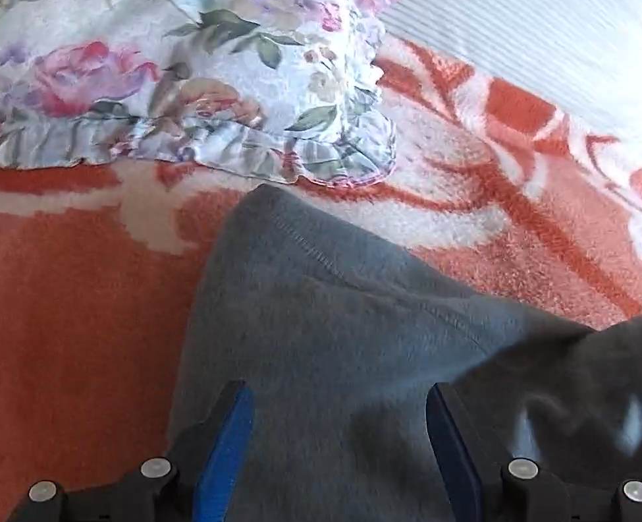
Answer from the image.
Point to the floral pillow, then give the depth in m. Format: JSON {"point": [173, 57], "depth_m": 0.29}
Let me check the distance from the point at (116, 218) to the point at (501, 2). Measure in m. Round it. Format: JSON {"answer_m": 0.48}
